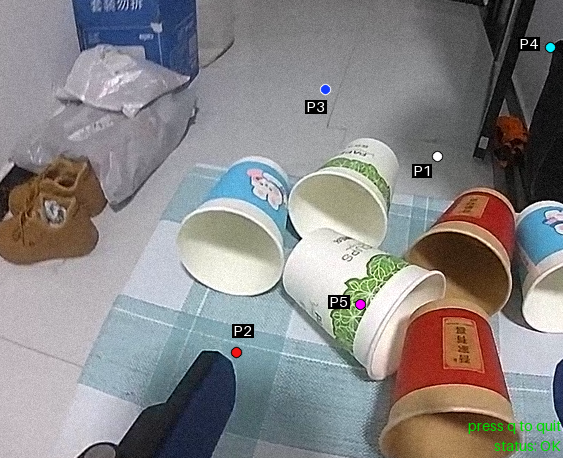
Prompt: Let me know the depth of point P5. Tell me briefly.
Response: Point P5 is at a depth of 23.5 centimetres.

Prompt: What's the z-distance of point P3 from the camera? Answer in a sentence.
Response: The estimated depth of point P3 from the camera is 133.1 centimetres.

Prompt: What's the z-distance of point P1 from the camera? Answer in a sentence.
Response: In this image, the depth of point P1 is roughly 110.6 centimetres.

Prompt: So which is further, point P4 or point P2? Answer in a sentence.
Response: Between point P4 and point P2, the more distant from the lens is point P4.

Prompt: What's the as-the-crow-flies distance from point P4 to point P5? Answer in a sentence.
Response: Between point P4 and point P5, the distance is 103.3 centimetres.

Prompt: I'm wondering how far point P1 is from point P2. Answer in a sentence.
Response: The actual distance between point P2 and point P1 is close to 96.2 centimetres.

